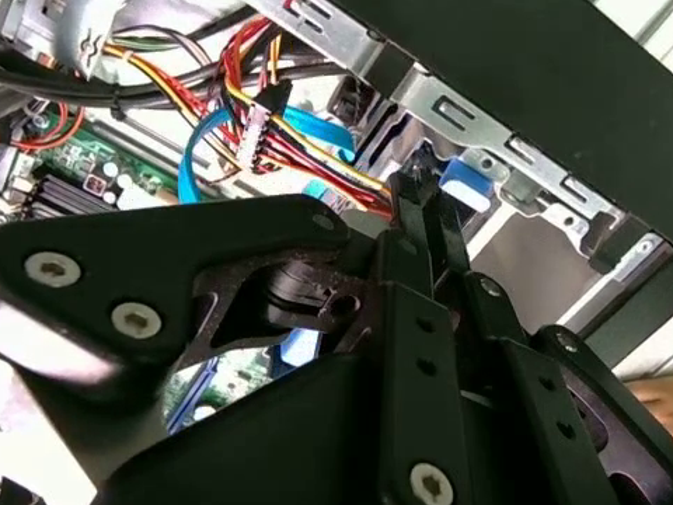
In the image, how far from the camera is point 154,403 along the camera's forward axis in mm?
76

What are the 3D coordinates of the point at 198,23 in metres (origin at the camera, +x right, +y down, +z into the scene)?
(-0.072, -0.121, 0.298)

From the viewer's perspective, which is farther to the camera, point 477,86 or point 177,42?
point 177,42

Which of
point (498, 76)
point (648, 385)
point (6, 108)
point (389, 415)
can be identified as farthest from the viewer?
point (648, 385)

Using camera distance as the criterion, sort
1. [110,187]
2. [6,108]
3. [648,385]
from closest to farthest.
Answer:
[6,108] → [110,187] → [648,385]

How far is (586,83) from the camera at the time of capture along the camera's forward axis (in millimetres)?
141

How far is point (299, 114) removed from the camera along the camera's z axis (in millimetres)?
206

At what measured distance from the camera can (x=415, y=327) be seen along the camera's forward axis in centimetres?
9.0

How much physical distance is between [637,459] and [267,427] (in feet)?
0.229

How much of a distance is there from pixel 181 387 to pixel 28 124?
0.671ft

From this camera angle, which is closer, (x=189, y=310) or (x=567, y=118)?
(x=189, y=310)

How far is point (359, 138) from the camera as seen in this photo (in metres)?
0.253

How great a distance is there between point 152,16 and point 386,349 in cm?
27.4

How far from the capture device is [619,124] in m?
0.146

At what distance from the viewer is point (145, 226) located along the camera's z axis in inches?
3.46

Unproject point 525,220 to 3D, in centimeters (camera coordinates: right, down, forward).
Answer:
(9.8, -1.6, 28.1)

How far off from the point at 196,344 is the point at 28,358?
1.18 inches

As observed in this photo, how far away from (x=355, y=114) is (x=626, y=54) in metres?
0.155

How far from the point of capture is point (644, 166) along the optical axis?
0.498ft

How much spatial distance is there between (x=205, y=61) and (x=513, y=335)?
226 millimetres

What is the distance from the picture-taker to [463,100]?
149 millimetres

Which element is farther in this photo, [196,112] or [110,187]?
[110,187]

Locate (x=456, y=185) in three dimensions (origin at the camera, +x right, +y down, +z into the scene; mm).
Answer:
(37, -20, 168)
